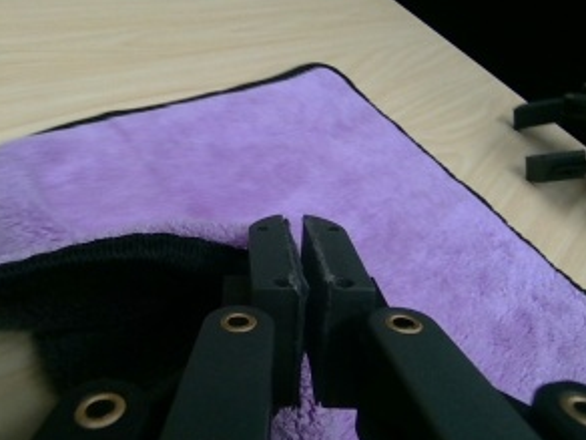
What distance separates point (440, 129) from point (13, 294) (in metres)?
0.34

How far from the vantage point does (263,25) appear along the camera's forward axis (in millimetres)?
374

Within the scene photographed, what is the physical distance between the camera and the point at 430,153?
1.142ft

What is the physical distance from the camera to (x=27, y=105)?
210 mm

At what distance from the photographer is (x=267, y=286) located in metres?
0.08

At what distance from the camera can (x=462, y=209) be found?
311 mm

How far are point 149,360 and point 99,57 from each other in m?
0.20

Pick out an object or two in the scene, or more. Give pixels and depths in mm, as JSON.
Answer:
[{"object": "cloth", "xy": [279, 153], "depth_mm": 269}]

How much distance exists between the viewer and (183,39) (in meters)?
0.31

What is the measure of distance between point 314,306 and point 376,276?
0.16 metres

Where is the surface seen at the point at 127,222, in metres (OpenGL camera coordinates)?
(-0.075, -0.001, -0.192)

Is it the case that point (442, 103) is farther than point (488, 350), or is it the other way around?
point (442, 103)

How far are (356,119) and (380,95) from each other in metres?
0.07

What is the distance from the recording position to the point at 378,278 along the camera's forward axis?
237 millimetres

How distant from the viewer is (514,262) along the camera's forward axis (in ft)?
0.98

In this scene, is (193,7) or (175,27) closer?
(175,27)

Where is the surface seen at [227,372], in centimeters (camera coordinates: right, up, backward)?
(-0.9, -2.1, -5.9)

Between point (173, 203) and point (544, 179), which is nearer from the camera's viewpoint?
point (173, 203)
